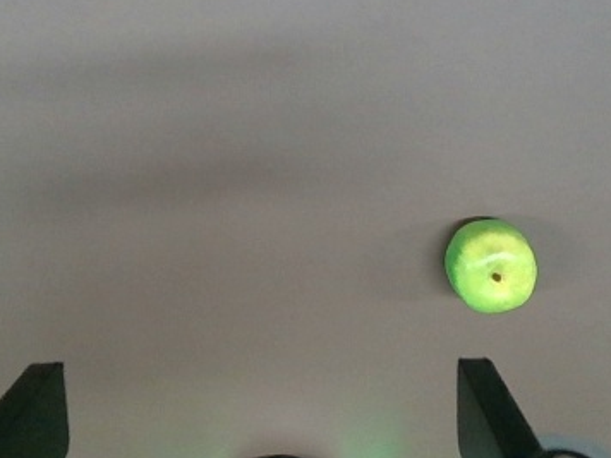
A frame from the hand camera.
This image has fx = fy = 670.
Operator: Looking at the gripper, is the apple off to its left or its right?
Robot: right
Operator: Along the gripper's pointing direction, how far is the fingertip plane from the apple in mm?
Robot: 402
